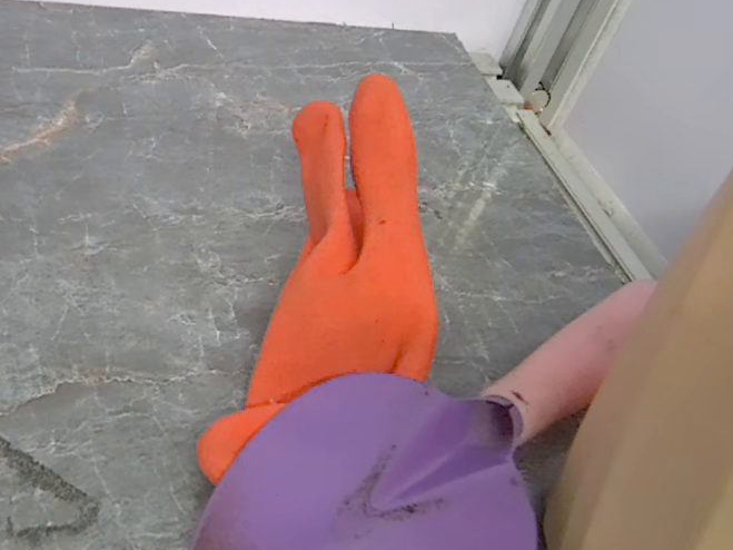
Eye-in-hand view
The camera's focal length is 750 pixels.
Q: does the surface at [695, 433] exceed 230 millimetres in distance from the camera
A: no
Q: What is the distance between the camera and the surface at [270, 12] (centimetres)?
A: 42.9
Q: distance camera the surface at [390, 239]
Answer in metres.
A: 0.233
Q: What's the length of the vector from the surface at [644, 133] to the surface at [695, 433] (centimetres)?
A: 28.2
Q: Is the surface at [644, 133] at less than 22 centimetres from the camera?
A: no
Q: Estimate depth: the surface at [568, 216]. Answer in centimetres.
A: 37.6
